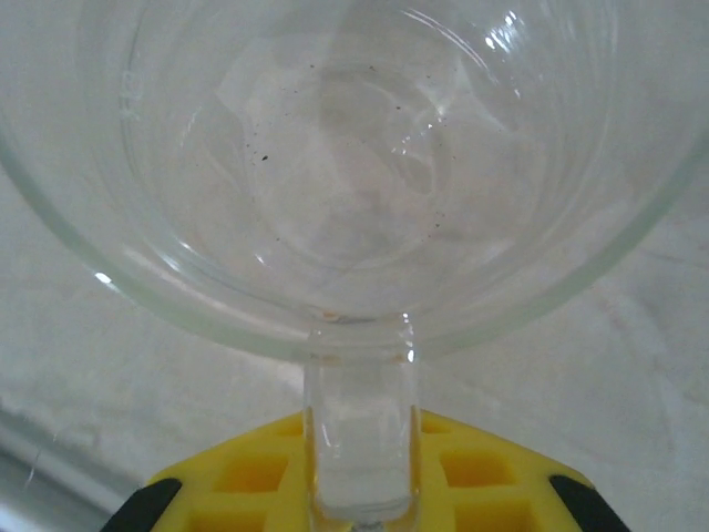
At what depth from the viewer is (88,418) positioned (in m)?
0.157

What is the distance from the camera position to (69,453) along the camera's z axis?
15.9 centimetres

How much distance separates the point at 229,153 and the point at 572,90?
108 millimetres

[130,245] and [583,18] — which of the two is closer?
[583,18]

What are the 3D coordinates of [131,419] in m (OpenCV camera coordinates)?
(-0.078, 0.054, 0.155)

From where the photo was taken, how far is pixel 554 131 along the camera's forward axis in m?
0.131

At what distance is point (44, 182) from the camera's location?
0.152 meters

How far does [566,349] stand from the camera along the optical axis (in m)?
0.137

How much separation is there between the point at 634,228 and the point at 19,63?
0.695ft

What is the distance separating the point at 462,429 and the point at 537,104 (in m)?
0.101

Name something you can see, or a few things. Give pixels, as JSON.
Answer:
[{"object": "see-through dripper", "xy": [332, 166]}]

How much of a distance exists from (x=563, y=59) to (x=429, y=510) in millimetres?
131

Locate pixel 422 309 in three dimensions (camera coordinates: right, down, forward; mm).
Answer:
(23, 13, 138)

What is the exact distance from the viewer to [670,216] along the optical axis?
5.15 inches

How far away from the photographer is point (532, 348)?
138 mm

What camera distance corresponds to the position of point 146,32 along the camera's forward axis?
14.4cm
